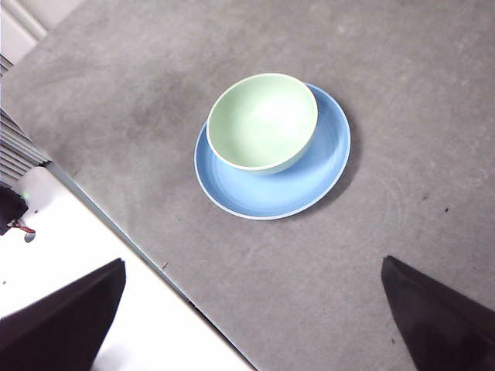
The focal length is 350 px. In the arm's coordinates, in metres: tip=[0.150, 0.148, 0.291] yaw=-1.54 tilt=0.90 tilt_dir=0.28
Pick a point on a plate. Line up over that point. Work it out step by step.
Plate: pixel (309, 178)
Going straight down, the gripper lands at: (333, 337)
Error right in the image: about -0.008 m
Error up in the image: about 0.174 m
Image right, in the arm's axes = (cos(yaw), sin(yaw)) = (cos(-1.54), sin(-1.54)) = (0.031, -1.000)
Image up, in the arm's axes = (-sin(yaw), cos(yaw)) = (1.000, 0.031)
Move = error right * image right + error up * image up = -0.008 * (0.031, -1.000) + 0.174 * (1.000, 0.031) = (0.174, 0.013) m
Goal = tip + move = (0.150, 0.148) + (0.174, 0.013) = (0.324, 0.161) m
Length of the move = sqrt(0.174^2 + 0.013^2) = 0.174 m
Lined up before the move (within 0.02 m)? 0.174 >= 0.02, so no
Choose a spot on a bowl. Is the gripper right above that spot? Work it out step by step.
Bowl: pixel (263, 119)
Going straight down, the gripper lands at: (333, 337)
Error right in the image: about -0.062 m
Error up in the image: about 0.266 m
Image right, in the arm's axes = (cos(yaw), sin(yaw)) = (cos(-1.54), sin(-1.54)) = (0.031, -1.000)
Image up, in the arm's axes = (-sin(yaw), cos(yaw)) = (1.000, 0.031)
Move = error right * image right + error up * image up = -0.062 * (0.031, -1.000) + 0.266 * (1.000, 0.031) = (0.264, 0.070) m
Goal = tip + move = (0.150, 0.148) + (0.264, 0.070) = (0.414, 0.218) m
Length of the move = sqrt(0.264^2 + 0.070^2) = 0.273 m
Lined up (within 0.02 m)? 0.273 >= 0.02, so no
